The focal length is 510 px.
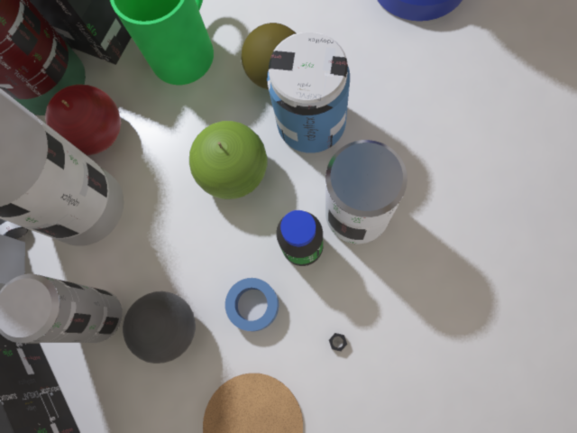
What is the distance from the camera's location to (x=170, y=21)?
47.1 centimetres

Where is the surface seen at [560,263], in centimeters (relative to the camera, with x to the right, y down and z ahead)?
(26.8, 4.7, 49.9)

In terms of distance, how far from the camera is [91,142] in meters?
0.52

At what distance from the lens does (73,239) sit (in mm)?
508

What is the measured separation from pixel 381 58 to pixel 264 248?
250 millimetres

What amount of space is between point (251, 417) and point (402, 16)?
0.46 m

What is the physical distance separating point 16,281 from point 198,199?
199 mm

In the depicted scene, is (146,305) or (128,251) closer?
(146,305)

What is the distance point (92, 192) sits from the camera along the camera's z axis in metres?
0.47

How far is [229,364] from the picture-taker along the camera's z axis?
49.8 centimetres

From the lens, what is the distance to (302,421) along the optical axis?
0.48 meters

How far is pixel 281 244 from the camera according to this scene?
0.46 meters

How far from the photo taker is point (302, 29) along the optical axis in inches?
22.91

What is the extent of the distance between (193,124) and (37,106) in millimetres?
172

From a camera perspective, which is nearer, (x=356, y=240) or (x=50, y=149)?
(x=50, y=149)

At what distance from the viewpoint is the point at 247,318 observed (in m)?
0.51

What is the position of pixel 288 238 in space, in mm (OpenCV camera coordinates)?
(0, 19, 435)

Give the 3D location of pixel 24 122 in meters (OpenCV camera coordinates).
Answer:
(-0.193, -0.069, 0.370)

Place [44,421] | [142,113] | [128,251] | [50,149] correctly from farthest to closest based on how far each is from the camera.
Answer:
[142,113] → [128,251] → [44,421] → [50,149]

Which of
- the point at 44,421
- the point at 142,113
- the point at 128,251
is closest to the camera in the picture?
the point at 44,421

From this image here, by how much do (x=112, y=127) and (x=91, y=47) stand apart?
113mm

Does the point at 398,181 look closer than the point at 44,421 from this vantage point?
Yes

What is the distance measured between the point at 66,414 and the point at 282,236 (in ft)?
0.90
